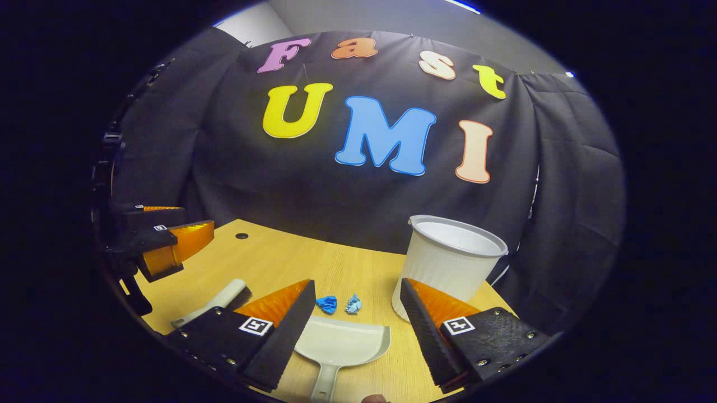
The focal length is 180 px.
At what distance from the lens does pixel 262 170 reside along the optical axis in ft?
2.067

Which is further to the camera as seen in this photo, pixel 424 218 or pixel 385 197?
pixel 385 197

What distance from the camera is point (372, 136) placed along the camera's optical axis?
57.3 cm

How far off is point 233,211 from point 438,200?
0.873 m

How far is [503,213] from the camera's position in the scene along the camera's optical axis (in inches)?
23.64

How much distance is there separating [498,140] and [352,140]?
601mm

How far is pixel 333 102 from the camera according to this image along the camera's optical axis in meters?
0.545

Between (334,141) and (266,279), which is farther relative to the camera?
(334,141)

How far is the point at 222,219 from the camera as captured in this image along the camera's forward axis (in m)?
0.677

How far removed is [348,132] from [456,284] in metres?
0.588

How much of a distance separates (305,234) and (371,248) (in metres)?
0.270

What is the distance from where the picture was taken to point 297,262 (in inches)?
19.76

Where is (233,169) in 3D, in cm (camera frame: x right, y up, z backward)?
(-54.9, 17.9, -62.9)

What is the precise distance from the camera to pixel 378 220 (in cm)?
64.8

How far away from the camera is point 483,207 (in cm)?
60.4

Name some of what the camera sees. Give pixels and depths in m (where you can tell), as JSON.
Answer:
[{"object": "dustpan", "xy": [343, 342]}, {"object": "white garbage bin", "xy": [451, 254], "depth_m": 0.250}]

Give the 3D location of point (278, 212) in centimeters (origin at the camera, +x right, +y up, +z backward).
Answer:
(-32.7, -3.2, -67.3)
